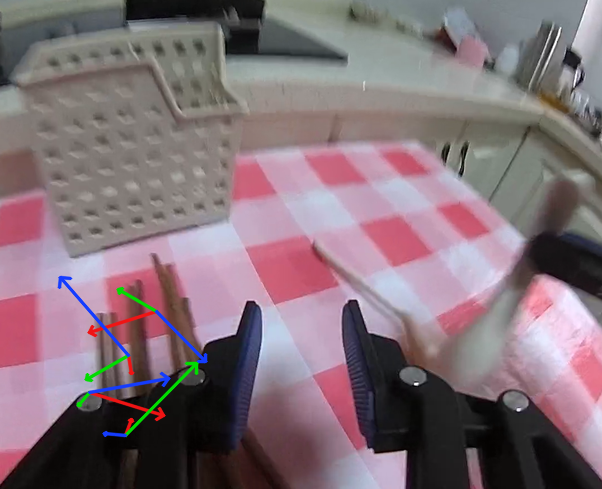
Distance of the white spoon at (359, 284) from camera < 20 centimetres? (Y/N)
N
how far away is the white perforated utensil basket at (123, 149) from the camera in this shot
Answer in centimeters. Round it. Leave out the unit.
19
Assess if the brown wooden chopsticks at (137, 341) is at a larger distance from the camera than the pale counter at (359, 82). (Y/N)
N
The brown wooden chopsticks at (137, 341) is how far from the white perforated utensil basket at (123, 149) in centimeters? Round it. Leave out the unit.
12
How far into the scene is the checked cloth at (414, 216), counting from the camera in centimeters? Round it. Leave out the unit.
35
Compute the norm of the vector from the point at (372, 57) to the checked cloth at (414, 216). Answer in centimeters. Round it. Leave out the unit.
28
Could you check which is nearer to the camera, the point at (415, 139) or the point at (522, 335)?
point at (522, 335)
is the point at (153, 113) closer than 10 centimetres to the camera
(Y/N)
N
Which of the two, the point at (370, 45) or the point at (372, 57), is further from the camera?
point at (370, 45)
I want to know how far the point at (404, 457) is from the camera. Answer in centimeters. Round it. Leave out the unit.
18
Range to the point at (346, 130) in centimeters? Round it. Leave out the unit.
42
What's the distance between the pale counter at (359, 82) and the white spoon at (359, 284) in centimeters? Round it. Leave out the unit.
22
